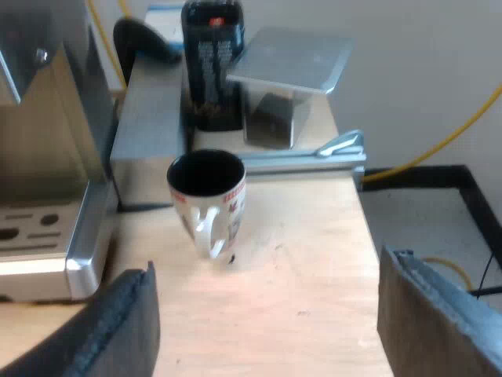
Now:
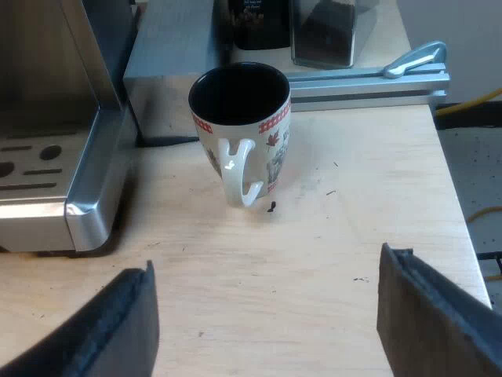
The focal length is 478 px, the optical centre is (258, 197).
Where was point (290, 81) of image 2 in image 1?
[244, 160]
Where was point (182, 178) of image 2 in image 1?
[157, 238]
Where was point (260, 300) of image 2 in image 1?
[225, 333]
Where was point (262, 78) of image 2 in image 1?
[223, 159]
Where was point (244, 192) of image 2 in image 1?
[211, 248]
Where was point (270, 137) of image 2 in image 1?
[230, 205]
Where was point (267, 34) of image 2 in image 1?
[224, 120]
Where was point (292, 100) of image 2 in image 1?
[246, 175]
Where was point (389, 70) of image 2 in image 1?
[320, 152]
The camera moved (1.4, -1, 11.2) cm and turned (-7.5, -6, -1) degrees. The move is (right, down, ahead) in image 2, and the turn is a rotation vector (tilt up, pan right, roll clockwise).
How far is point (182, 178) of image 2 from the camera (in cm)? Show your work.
Same point in image 1: (157, 238)
Lens distortion: small
Without the rotation = (157, 238) rotated by (7.5, 6, 1) degrees = (208, 174)
Parallax in x = 208 − 182 = 26 px
Pixels from centre = 208 − 258 = -50 px
Depth = (focal length × move right − pixels from centre × move ahead) ÷ parallax = (478 × 1.4 − (-50) × 11.2) ÷ 26 = (669.2 − (-560)) ÷ 26 = 1229.2 ÷ 26 = 47.3 cm
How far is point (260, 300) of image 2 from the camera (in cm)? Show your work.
Same point in image 1: (225, 333)
Lens distortion: small
Without the rotation = (225, 333) rotated by (7.5, 6, 1) degrees = (274, 267)
Parallax in y = 267 − 300 = -33 px
Pixels from centre = 267 − 197 = 70 px
Depth = (focal length × move down − pixels from centre × move ahead) ÷ parallax = (478 × (-1) − 70 × 11.2) ÷ (-33) = (-478 − 784) ÷ (-33) = -1262 ÷ (-33) = 38.2 cm
